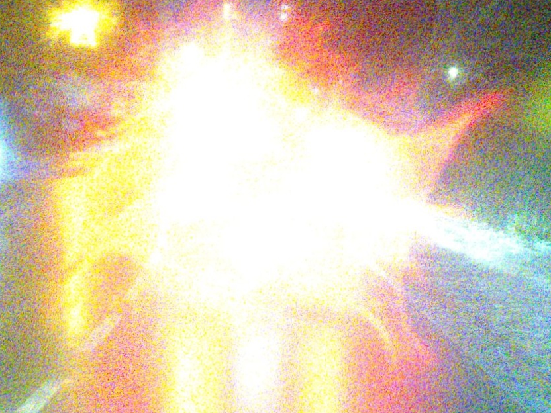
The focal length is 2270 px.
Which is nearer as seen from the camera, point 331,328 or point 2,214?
point 331,328

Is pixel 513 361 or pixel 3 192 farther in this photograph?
pixel 3 192

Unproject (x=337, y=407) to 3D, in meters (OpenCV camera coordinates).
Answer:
(0.61, 1.98, 22.57)

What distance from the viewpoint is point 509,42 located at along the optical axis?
26.5 meters

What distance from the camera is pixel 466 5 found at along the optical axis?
26.4 meters

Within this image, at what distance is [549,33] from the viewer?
86.5 feet

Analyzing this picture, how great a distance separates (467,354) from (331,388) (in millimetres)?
5080

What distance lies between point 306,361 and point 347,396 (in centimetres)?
53

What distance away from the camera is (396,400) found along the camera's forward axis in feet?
48.1

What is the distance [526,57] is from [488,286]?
2731 mm

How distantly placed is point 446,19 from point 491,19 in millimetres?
523

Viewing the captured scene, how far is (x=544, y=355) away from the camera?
17.6 m

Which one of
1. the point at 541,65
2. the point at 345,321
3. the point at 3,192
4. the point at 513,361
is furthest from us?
the point at 3,192

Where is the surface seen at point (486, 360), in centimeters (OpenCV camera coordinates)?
(166, 121, 1788)

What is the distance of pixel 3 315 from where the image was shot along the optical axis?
193 ft

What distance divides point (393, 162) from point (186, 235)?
37.3 m

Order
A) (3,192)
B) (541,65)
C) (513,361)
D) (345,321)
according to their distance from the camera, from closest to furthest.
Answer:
(513,361) < (345,321) < (541,65) < (3,192)

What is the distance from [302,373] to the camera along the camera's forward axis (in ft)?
74.1

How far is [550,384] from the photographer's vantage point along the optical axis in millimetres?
15397

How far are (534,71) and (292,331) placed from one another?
5.56 m

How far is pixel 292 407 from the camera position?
2250 cm

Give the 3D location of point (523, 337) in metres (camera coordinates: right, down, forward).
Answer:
(2.07, 1.09, 18.95)

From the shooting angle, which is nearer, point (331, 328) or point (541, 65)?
point (331, 328)
